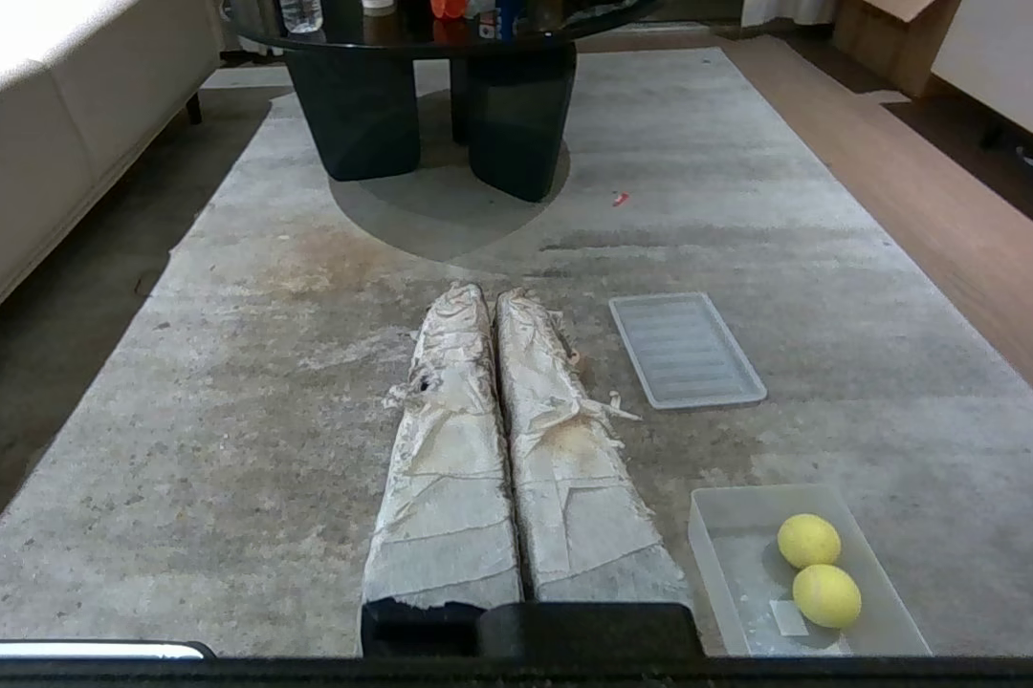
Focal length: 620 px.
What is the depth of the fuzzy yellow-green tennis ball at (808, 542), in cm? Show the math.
Actual span ≈ 5.9 cm
Opposite edges: (804, 513), (812, 564)
Span in the image = √((812 − 804)² + (564 − 513)²) = 52 px
Distance from the camera = focal length × actual span ÷ span in the image = 620 × 5.9 ÷ 52 = 70.3 cm
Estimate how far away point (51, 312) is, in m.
1.236
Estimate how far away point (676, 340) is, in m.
1.069
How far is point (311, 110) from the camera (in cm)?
143.6
